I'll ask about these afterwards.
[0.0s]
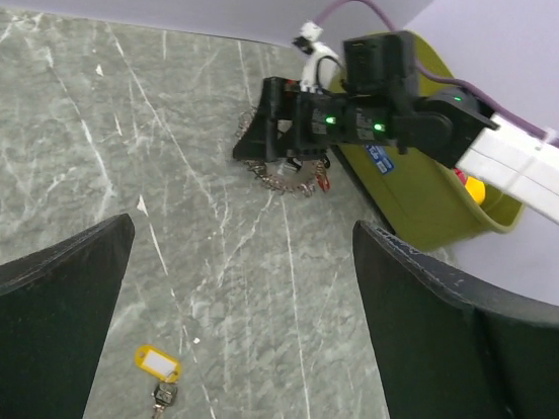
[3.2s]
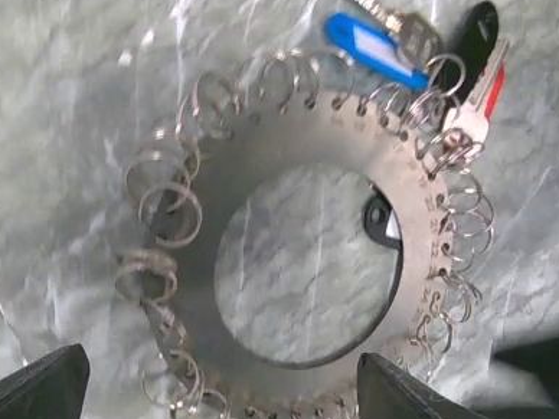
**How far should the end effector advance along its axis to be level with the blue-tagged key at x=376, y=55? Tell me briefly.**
That'd be 13.3 centimeters.

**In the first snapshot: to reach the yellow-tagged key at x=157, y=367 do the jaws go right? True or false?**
False.

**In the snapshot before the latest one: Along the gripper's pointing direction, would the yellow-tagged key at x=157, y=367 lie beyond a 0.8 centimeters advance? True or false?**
True.

